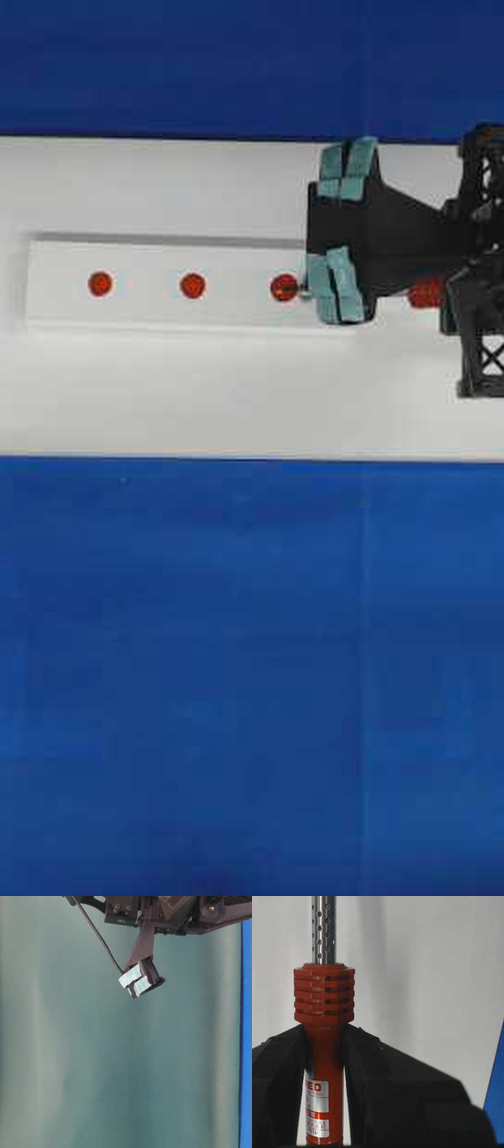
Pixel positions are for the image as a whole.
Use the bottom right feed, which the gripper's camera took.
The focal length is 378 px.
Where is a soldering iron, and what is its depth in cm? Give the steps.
Pixel: (323, 1047)
Endpoints: (294, 1009), (353, 1009)
Size in the image = 353 − 294 = 59 px
Actual size ≈ 2.4 cm
Depth = focal length × actual size ÷ size in the image = 378 × 2.4 ÷ 59 = 15.4 cm
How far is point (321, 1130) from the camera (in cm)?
15.5
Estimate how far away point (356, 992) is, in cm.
21.5
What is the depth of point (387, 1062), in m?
0.100
